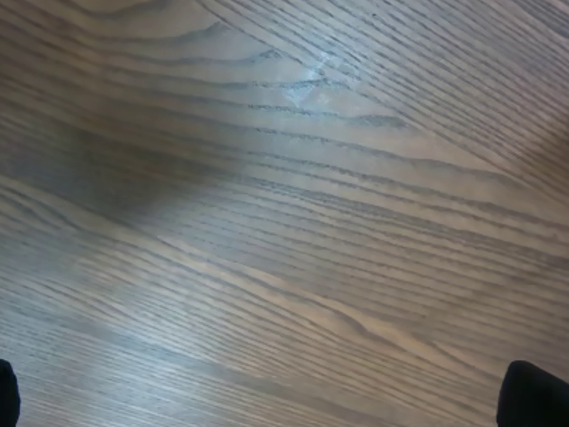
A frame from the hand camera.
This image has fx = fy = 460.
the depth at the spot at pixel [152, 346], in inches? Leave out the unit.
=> 11.4
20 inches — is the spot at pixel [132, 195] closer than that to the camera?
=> yes
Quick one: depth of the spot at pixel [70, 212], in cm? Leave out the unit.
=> 25.1
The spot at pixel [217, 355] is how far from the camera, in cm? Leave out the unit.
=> 30.0
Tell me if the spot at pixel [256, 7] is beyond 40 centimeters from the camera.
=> no
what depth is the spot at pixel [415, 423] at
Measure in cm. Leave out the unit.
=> 35.4
